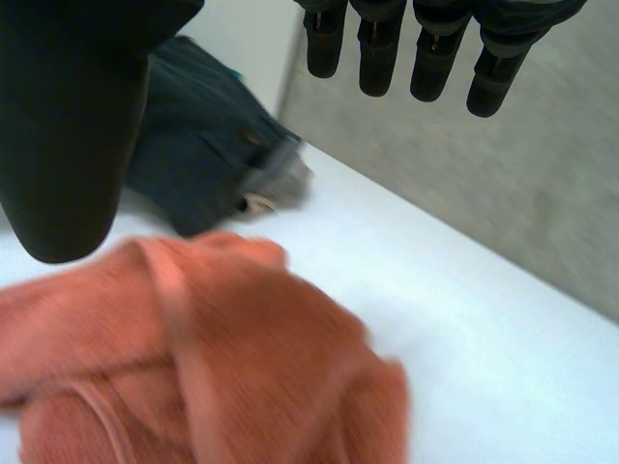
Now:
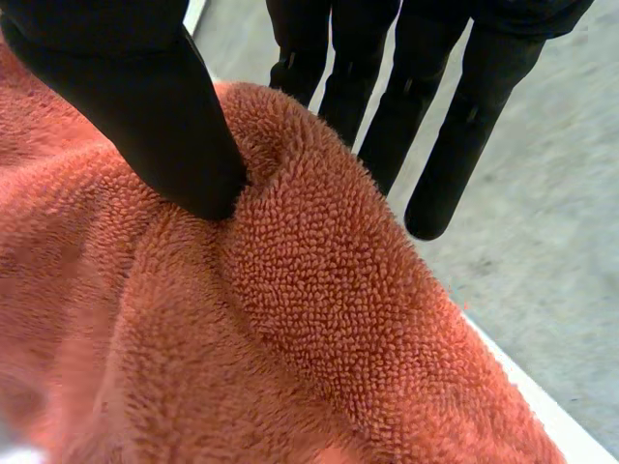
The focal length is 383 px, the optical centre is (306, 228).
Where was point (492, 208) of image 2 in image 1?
out of view
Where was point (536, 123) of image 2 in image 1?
out of view
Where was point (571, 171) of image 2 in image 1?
out of view
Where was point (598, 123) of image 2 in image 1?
out of view
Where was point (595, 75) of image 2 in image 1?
out of view
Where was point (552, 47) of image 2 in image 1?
out of view
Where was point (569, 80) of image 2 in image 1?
out of view
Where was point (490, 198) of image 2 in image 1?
out of view
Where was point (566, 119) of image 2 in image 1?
out of view
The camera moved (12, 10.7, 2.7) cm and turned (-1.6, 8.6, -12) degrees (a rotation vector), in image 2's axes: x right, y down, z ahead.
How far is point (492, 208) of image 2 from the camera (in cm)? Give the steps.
In image 1: out of view, so can't triangulate
Estimated depth ≈ 51.8 cm
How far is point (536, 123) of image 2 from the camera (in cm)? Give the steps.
In image 1: out of view, so can't triangulate
Estimated depth ≈ 47.9 cm
